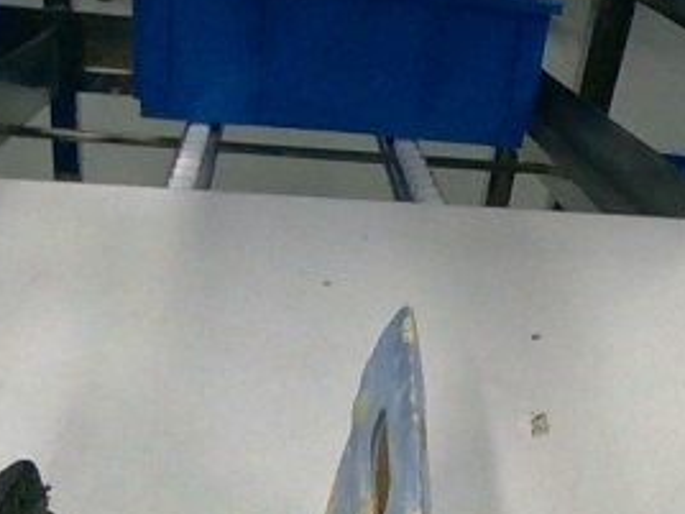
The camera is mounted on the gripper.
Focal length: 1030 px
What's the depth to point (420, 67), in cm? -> Looks like 112.3 centimetres.
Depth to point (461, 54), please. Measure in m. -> The camera is 1.117 metres from point (461, 54).
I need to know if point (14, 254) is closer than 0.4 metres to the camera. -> nope
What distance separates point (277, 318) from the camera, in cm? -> It's about 61.3 centimetres away.
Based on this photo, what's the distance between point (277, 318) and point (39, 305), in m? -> About 0.139 metres.
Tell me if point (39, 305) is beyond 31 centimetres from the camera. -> yep
